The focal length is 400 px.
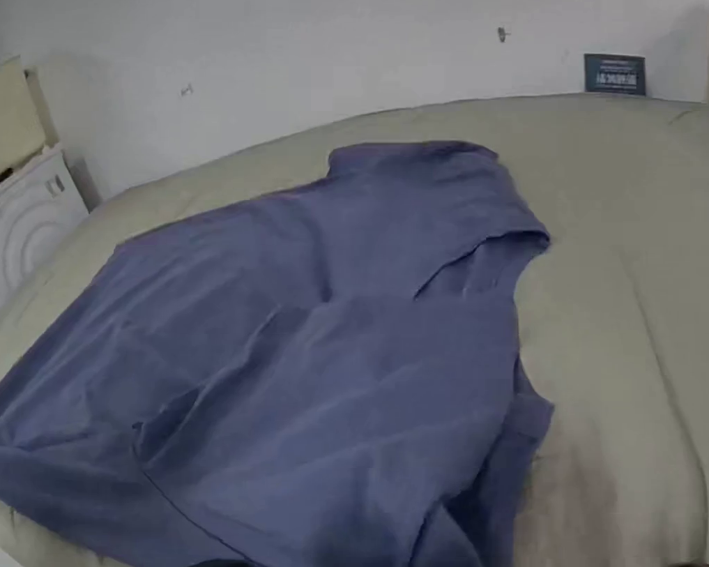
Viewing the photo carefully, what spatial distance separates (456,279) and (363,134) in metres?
0.601

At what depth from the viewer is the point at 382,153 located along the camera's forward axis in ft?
1.532

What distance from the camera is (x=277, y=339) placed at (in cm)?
27.8

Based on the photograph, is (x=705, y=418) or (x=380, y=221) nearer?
(x=705, y=418)

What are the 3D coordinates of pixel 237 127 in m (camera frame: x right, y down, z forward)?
(-0.402, -0.516, 1.256)

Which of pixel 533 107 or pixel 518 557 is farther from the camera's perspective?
pixel 533 107

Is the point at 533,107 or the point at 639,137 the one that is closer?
the point at 639,137

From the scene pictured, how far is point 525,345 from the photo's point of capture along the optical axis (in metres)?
0.210

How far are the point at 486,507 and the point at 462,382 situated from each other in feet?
0.259

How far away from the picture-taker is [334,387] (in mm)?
240

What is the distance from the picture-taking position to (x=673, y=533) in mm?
98

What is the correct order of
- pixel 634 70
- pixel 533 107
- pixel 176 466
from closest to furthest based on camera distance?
pixel 176 466, pixel 533 107, pixel 634 70

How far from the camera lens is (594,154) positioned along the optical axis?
43.0cm

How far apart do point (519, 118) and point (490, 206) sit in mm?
428

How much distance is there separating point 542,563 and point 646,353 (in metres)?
0.134

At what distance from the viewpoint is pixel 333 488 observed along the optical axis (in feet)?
0.619

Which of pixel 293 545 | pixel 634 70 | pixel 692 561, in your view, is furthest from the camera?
pixel 634 70

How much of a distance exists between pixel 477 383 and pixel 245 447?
149 millimetres

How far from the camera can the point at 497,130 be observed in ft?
1.951

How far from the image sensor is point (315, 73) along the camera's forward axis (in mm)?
1108

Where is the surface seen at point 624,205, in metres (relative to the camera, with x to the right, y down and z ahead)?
(0.242, -0.087, 0.310)

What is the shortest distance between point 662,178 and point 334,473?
43.7 centimetres

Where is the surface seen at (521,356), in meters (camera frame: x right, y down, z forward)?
(0.093, 0.039, 0.205)
